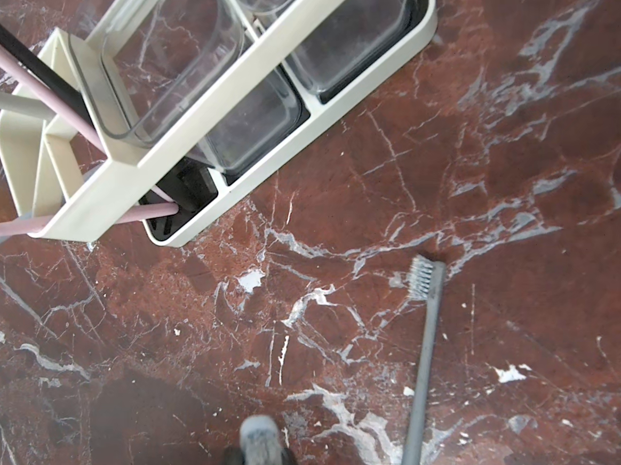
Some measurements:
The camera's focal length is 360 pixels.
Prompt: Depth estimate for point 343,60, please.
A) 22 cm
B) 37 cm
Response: A

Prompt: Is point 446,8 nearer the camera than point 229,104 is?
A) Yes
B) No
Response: B

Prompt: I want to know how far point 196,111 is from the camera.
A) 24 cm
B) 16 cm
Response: B

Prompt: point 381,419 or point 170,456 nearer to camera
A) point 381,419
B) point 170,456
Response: A

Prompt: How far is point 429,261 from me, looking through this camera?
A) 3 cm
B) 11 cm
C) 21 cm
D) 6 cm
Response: C

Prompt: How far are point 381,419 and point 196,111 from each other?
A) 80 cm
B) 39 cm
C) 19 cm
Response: C

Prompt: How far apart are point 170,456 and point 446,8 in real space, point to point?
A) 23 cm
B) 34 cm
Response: B

